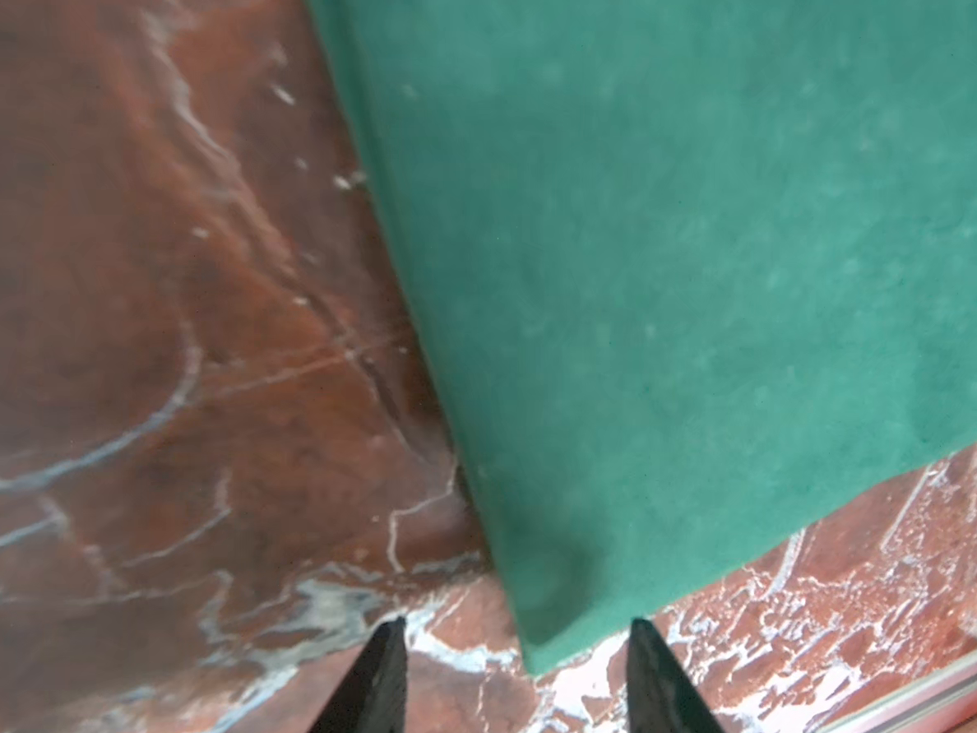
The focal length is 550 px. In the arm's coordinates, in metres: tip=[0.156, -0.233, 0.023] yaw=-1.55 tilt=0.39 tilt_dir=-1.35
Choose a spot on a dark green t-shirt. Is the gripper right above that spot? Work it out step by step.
Dark green t-shirt: pixel (754, 191)
Spot straight below the gripper: (478, 588)
Error right in the image ≈ 0.038 m
Error up in the image ≈ 0.070 m
Image right, in the arm's axes = (cos(yaw), sin(yaw)) = (cos(-1.55), sin(-1.55)) = (0.021, -1.000)
Image up, in the arm's axes = (-sin(yaw), cos(yaw)) = (1.000, 0.021)
Move = error right × image right + error up × image up = 0.038 × (0.021, -1.000) + 0.070 × (1.000, 0.021) = (0.071, -0.037) m
Goal = tip + move = (0.156, -0.233) + (0.071, -0.037) = (0.227, -0.270) m
Distance to move = √(0.071² + (-0.037)²) = 0.080 m
Lined up (within 0.02 m)? 0.080 ≥ 0.02, so no
